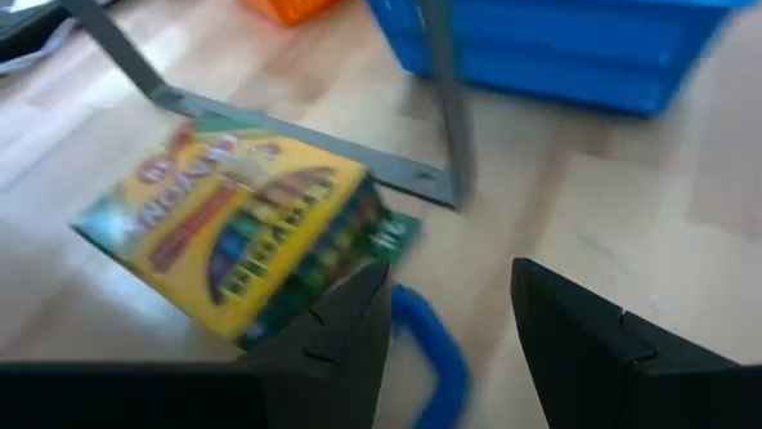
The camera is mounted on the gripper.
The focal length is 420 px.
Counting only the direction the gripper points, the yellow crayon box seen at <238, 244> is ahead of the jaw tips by 3 centimeters.
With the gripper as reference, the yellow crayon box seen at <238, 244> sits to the left.
